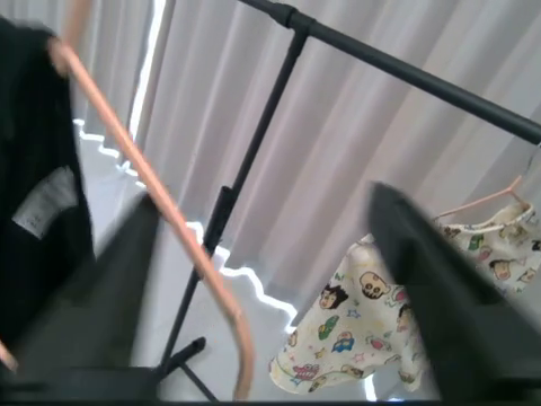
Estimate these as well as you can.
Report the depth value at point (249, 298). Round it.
I'd say 157 centimetres.
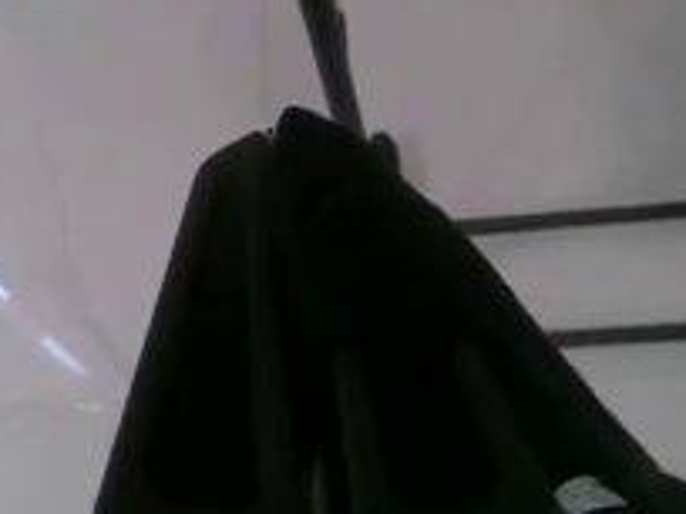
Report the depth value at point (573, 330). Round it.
I'd say 122 centimetres.
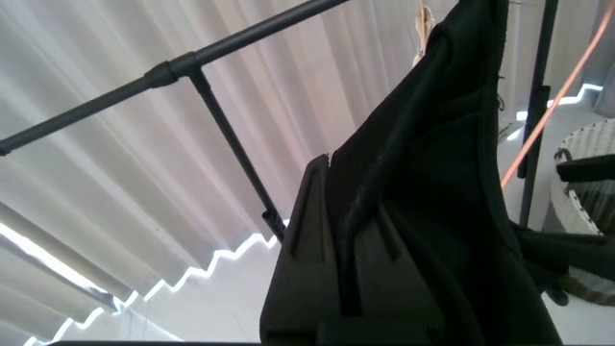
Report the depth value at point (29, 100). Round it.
I'd say 96 centimetres.
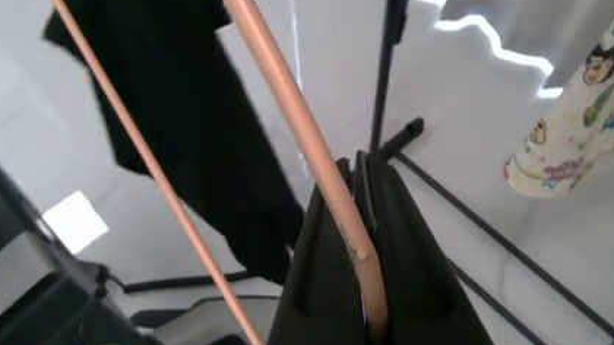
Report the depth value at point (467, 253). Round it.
I'd say 114 centimetres.
